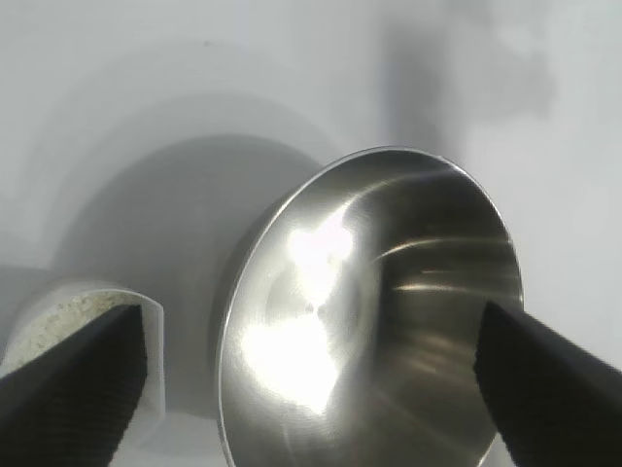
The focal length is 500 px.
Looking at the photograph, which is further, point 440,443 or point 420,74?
point 420,74

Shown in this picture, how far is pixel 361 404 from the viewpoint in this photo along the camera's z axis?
347mm

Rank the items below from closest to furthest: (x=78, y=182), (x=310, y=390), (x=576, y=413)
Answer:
(x=576, y=413) < (x=78, y=182) < (x=310, y=390)

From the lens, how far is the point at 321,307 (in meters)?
0.352

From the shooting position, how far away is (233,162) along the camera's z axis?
33.4 centimetres

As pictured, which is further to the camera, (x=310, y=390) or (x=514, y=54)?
(x=514, y=54)

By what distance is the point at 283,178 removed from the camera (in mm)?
354

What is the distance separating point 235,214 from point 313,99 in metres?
0.103

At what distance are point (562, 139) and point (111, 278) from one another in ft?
1.404

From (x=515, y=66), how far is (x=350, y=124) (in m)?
0.190

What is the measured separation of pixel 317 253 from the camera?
349 millimetres

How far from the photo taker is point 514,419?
101 millimetres

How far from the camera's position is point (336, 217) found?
34.6cm

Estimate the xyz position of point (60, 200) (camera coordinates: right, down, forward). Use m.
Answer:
(-0.141, -0.011, 0.279)

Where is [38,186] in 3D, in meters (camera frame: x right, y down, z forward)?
(-0.150, -0.018, 0.273)

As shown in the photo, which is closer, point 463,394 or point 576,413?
point 576,413

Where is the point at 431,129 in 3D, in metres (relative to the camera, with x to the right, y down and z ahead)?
(0.095, -0.076, 0.421)

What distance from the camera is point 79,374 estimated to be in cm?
8.9

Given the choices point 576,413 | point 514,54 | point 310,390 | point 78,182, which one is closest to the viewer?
point 576,413

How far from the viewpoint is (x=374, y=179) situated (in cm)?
31.2

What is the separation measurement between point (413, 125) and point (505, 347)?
0.328m

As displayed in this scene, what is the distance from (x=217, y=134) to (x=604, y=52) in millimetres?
448

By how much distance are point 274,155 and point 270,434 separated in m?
0.182
